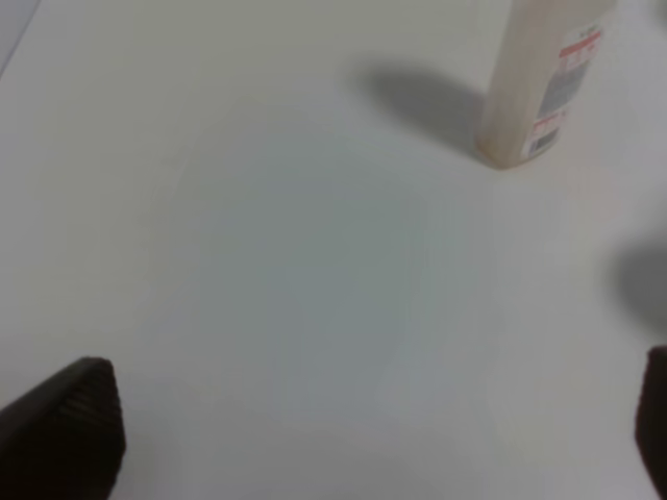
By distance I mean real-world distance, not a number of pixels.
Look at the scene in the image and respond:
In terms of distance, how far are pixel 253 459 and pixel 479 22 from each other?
0.443 meters

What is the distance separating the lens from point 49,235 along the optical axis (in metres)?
0.407

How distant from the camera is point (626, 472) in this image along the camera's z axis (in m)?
0.332

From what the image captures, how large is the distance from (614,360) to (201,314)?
24.5cm

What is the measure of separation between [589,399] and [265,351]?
185 millimetres

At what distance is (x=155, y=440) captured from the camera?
33.0cm

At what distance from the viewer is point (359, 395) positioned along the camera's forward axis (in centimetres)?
35.1

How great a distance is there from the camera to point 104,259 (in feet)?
1.307

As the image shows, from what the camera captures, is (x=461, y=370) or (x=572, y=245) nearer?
(x=461, y=370)

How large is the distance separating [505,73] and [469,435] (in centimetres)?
23.2

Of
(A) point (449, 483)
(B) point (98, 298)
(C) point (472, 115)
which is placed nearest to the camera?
(A) point (449, 483)

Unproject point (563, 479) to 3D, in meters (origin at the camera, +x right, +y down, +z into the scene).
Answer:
(0.115, 0.116, 0.328)

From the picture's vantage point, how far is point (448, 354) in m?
0.370

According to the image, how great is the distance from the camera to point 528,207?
0.445 meters

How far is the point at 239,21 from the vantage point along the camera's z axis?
0.564 meters

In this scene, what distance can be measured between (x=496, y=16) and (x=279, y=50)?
0.207 meters

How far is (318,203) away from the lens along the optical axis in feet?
1.434

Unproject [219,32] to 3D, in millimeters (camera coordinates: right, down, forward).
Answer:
(-104, -191, 551)

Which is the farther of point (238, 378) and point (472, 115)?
point (472, 115)

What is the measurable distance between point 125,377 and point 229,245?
4.17 inches

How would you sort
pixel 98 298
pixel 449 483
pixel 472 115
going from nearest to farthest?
pixel 449 483 < pixel 98 298 < pixel 472 115

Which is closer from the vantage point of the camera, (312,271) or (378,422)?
(378,422)

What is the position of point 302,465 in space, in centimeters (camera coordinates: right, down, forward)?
(-1.9, 10.9, 32.6)
